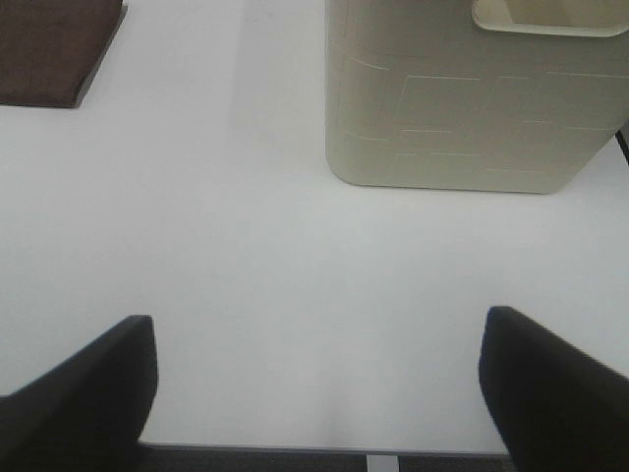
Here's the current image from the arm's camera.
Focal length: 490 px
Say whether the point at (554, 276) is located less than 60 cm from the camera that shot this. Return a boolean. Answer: True
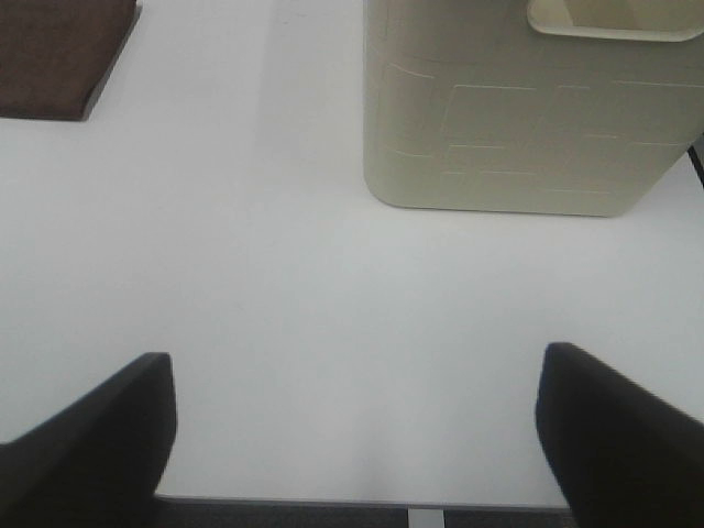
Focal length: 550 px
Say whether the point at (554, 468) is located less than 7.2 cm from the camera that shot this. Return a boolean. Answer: False
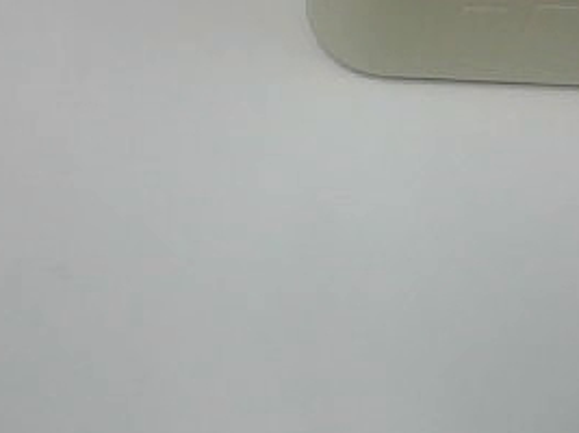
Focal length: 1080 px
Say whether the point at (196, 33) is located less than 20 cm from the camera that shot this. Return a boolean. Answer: False
